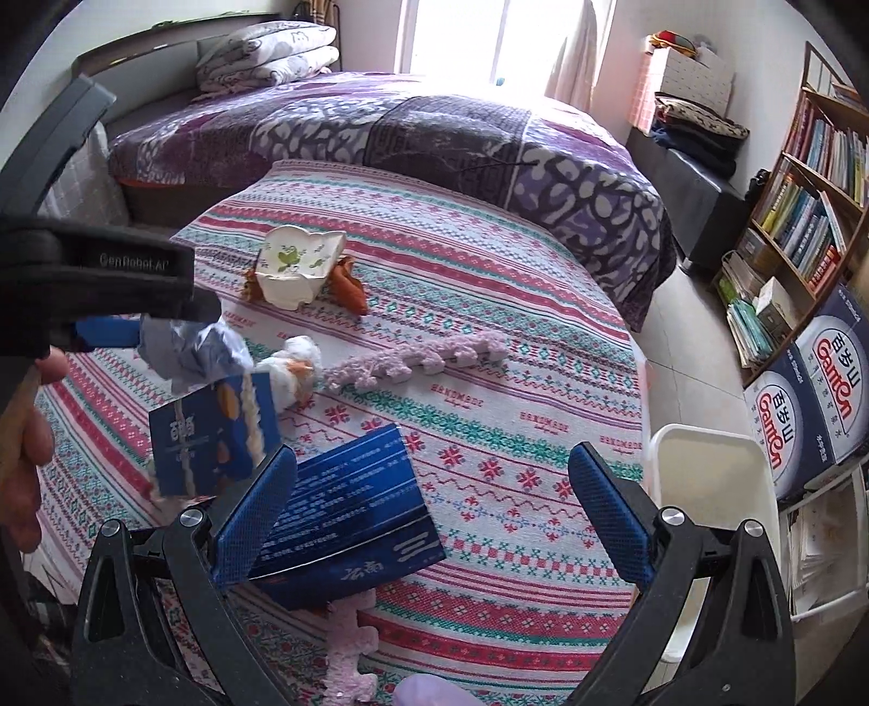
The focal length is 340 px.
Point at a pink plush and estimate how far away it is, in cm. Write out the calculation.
Position in the image: (394, 364)
Edges: (323, 381), (507, 339)
Apparent size = √((507 − 323)² + (381 − 339)²) = 189 px
Real size ≈ 15.1 cm
Distance = focal length × real size / apparent size = 340 × 15.1 / 189 = 27.2 cm
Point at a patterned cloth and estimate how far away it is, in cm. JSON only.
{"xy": [526, 599], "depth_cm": 16.1}
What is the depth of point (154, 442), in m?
0.135
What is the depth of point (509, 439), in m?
0.236
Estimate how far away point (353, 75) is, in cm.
129.7
